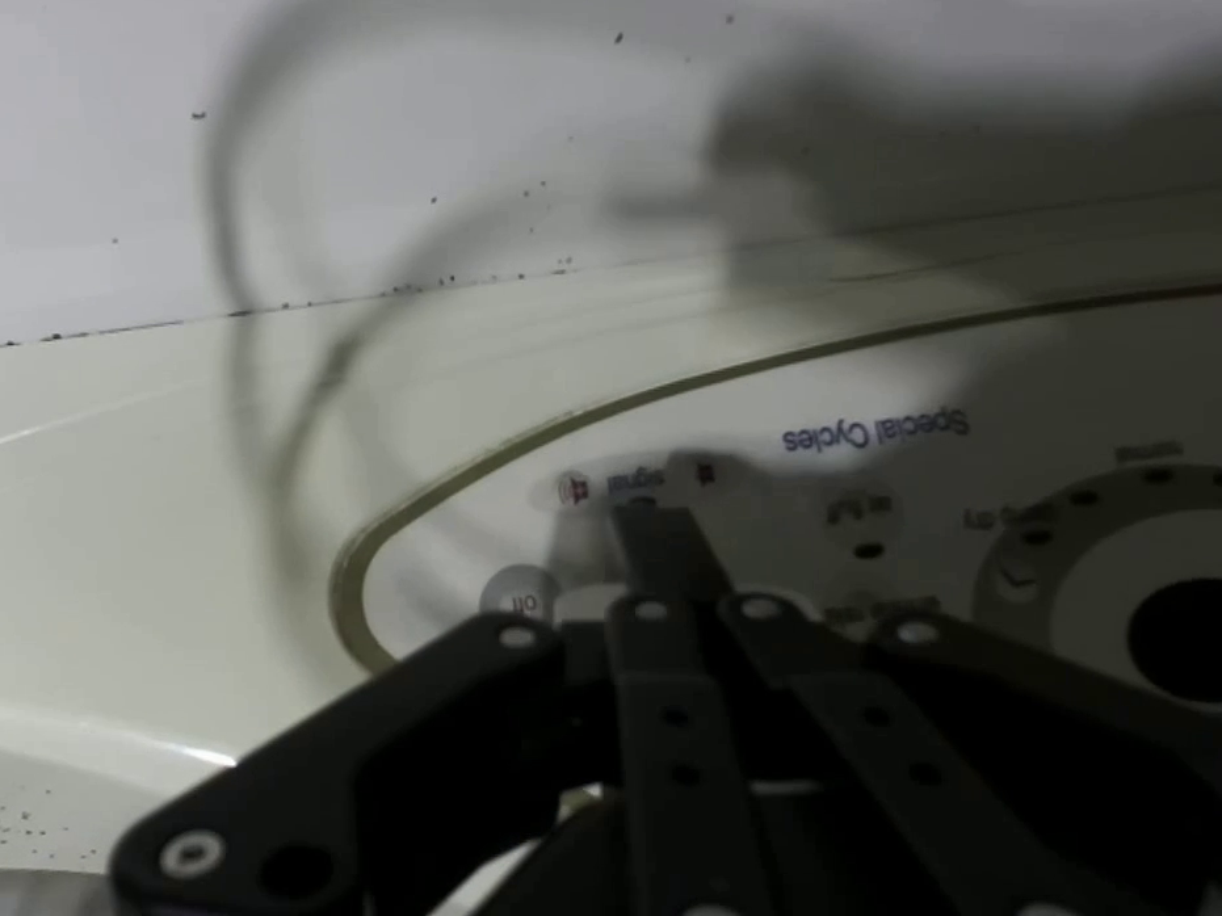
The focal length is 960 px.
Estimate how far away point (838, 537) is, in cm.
20.7
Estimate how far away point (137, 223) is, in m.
0.21
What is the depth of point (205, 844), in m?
0.09
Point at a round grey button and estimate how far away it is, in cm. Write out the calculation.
Position in the image: (521, 589)
Edges: (486, 585), (558, 596)
Span in the image = sqrt((558 - 486)**2 + (596 - 585)**2) = 73 px
Physical span ~ 1.6 cm
Depth = focal length * physical span / span in the image = 960 * 1.6 / 73 = 21.0 cm
